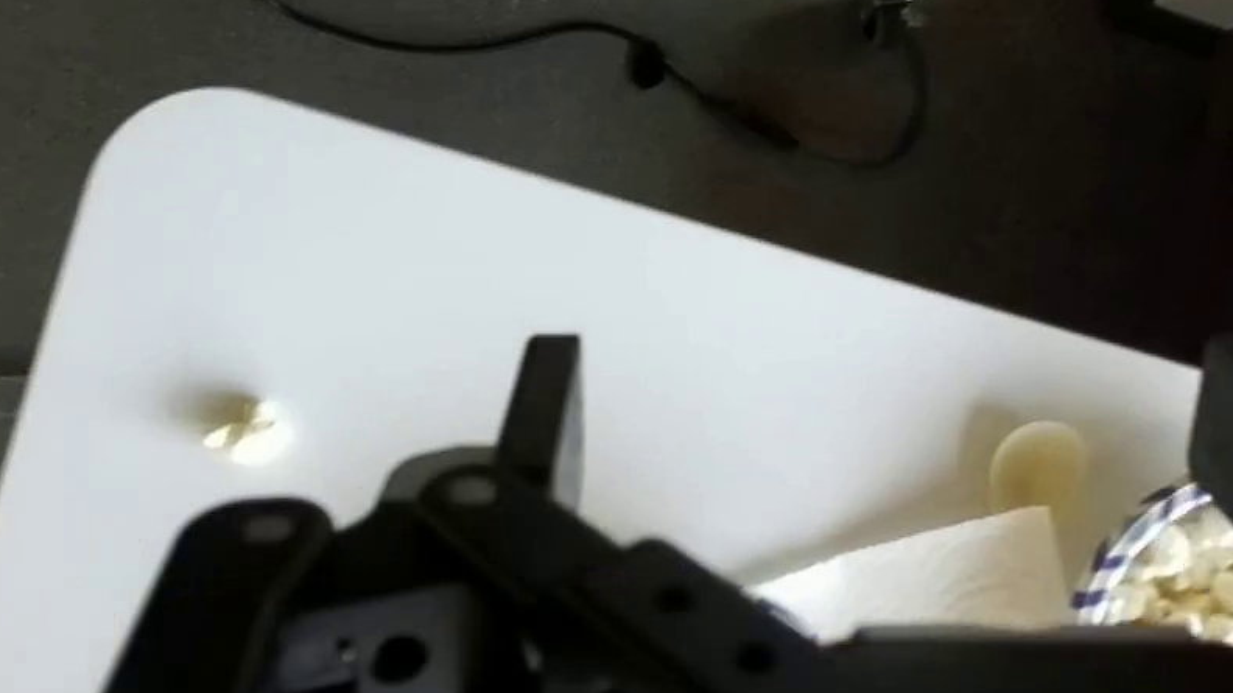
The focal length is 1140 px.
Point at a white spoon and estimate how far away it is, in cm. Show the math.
Pixel: (1039, 463)
Opposite edges: (992, 456), (1081, 485)
Size in the image = √((1081 − 992)² + (485 − 456)²) = 94 px
True size ≈ 3.8 cm
Distance from the camera = focal length × true size / size in the image = 1140 × 3.8 / 94 = 46.1 cm
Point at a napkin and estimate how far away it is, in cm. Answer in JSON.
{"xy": [950, 580], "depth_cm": 43.7}
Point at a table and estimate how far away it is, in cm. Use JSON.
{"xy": [366, 270], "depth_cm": 40.7}
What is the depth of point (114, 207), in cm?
39.5
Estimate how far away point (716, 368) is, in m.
0.426
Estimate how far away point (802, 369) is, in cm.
43.0
